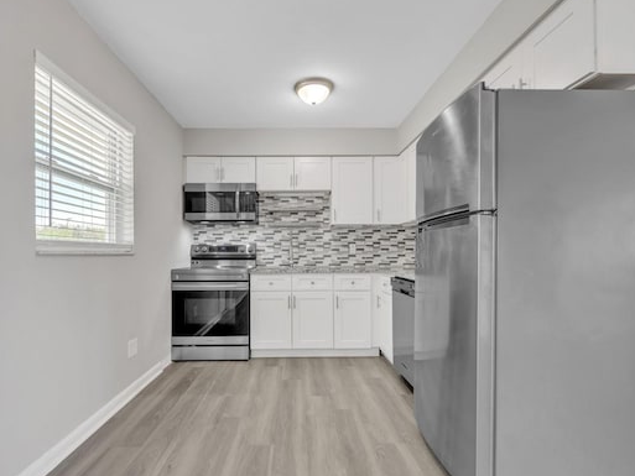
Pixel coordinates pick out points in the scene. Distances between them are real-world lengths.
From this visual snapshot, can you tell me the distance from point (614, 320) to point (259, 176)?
3357 mm

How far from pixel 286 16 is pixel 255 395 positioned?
2.50m

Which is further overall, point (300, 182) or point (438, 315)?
point (300, 182)

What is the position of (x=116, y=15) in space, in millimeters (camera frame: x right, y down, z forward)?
(-1143, -1261, 2273)

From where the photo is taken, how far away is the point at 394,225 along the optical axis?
4409 millimetres

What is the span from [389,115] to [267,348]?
261 cm

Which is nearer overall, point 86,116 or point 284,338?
point 86,116

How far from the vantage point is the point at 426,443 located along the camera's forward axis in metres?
2.12

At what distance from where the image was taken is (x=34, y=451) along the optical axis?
167 centimetres

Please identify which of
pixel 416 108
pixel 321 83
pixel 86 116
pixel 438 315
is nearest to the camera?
pixel 438 315

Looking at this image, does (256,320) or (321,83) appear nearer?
(321,83)

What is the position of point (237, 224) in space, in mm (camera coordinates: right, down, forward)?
(-901, -146, 4383)

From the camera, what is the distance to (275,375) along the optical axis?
3.36 metres

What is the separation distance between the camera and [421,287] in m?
2.18

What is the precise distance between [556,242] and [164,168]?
318cm

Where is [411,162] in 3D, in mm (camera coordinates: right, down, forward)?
(894, -717, 3926)

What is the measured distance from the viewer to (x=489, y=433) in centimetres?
156

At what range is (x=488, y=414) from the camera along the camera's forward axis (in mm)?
1562

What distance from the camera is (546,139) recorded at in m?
1.63

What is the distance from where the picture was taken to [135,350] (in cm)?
287

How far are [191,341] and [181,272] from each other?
69 cm

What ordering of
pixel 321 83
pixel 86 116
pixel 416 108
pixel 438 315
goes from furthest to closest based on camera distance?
pixel 416 108, pixel 321 83, pixel 86 116, pixel 438 315

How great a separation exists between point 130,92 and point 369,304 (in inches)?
111
